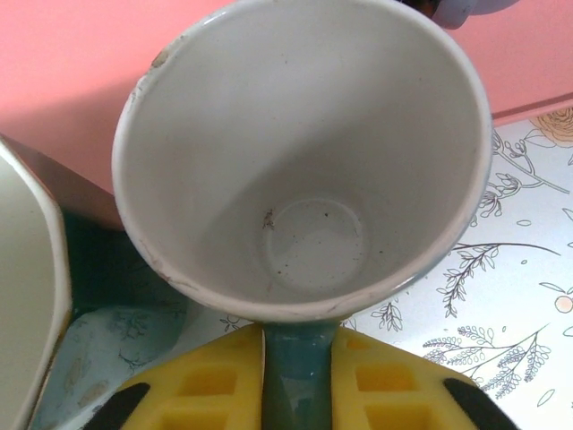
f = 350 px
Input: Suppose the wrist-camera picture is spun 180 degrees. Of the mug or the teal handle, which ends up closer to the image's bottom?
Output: the mug
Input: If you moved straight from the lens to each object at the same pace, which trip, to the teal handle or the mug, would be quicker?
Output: the teal handle
